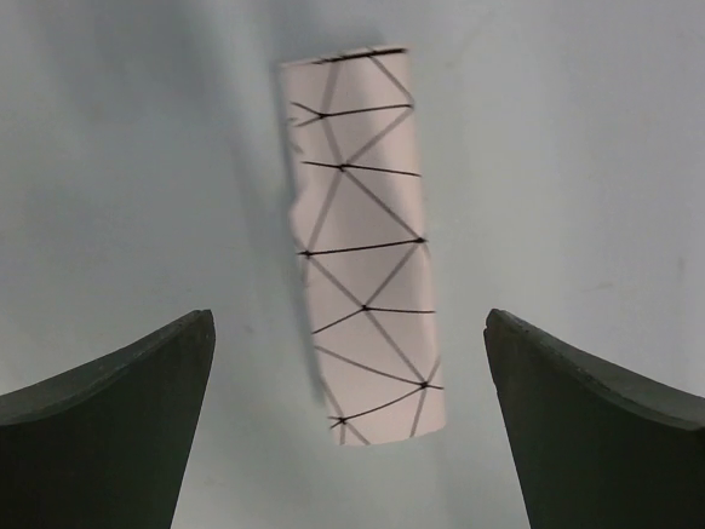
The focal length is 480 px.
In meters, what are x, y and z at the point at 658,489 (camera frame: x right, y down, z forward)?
(0.043, 0.032, 0.066)

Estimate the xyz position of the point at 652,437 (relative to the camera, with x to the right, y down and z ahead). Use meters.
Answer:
(0.043, 0.025, 0.067)

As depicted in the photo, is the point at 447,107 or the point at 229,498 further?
the point at 229,498

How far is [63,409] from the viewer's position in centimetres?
7.6

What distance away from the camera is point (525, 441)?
0.384 feet

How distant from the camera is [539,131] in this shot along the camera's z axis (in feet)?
0.716

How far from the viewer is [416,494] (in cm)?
25.7

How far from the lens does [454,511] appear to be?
262 millimetres

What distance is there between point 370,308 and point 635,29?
173 millimetres

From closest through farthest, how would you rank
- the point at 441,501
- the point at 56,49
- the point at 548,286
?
the point at 56,49, the point at 548,286, the point at 441,501

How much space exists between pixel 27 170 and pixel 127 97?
5.5 centimetres

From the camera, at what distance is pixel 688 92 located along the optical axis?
0.221 m

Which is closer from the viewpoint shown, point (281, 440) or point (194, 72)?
point (194, 72)

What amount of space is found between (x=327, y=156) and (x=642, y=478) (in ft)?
0.471

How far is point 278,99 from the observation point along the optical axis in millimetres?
205

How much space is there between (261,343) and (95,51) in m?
0.145

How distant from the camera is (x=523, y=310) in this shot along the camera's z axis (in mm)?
238

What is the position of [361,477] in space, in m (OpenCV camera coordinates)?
(0.005, 0.114, 0.251)

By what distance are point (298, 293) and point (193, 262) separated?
51mm

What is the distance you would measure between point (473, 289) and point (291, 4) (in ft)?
0.500

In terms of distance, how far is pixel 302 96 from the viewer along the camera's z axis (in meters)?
0.177

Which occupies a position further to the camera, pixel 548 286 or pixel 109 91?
pixel 548 286

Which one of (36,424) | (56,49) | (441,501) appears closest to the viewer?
(36,424)
